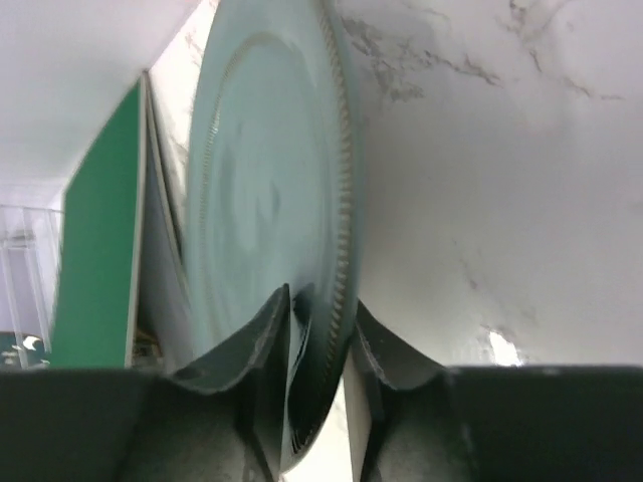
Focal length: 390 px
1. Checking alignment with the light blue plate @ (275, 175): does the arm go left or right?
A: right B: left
B: left
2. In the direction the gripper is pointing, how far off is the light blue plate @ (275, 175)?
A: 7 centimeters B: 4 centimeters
A: 7 centimeters
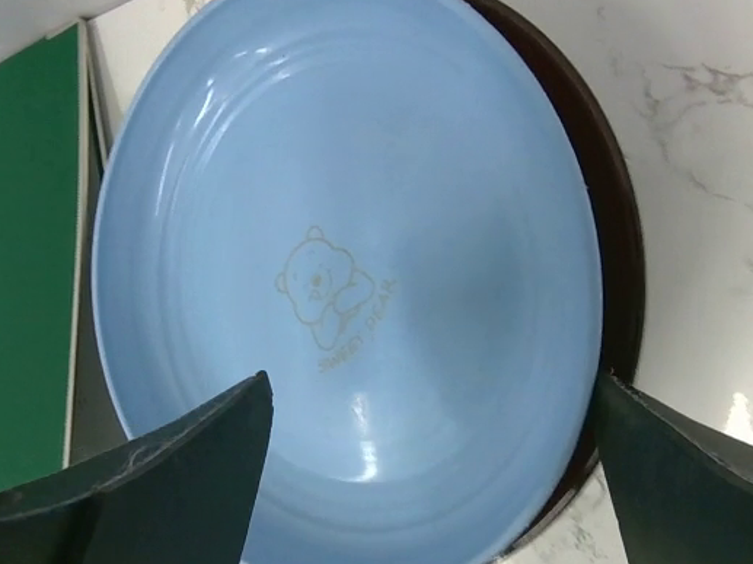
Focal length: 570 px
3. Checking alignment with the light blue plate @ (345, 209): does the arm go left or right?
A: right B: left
B: left
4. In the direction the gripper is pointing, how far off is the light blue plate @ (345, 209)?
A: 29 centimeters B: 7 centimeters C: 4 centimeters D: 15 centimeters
B: 7 centimeters
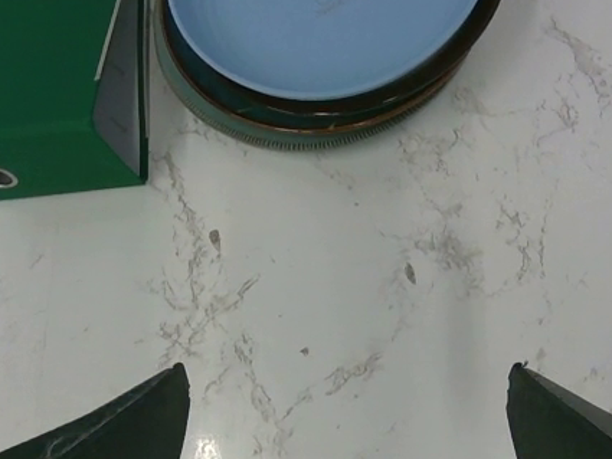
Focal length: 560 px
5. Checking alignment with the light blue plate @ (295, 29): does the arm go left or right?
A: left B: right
A: left
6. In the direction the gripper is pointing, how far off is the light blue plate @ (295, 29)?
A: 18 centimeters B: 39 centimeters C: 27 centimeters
C: 27 centimeters
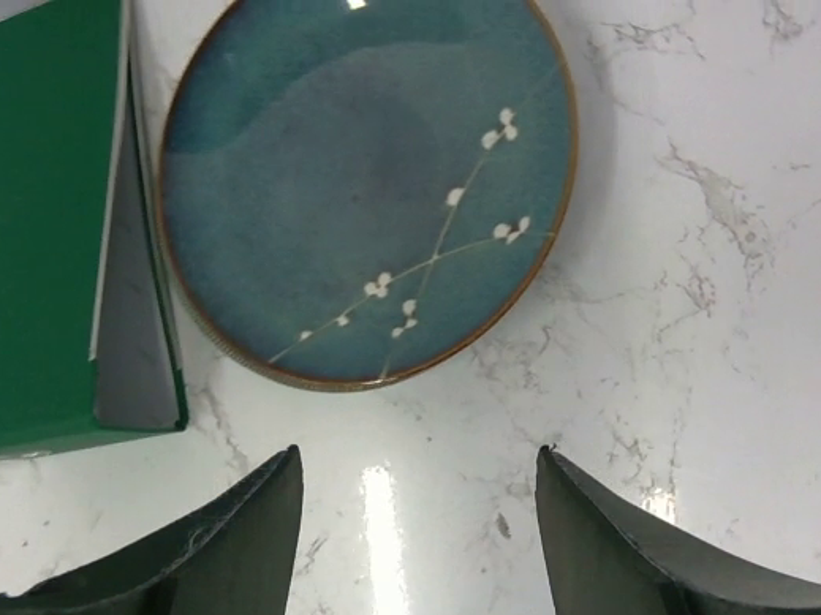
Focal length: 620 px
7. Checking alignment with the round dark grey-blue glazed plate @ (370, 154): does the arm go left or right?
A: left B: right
A: left
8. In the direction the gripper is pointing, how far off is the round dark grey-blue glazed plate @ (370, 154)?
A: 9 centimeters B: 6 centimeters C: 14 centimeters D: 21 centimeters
D: 21 centimeters
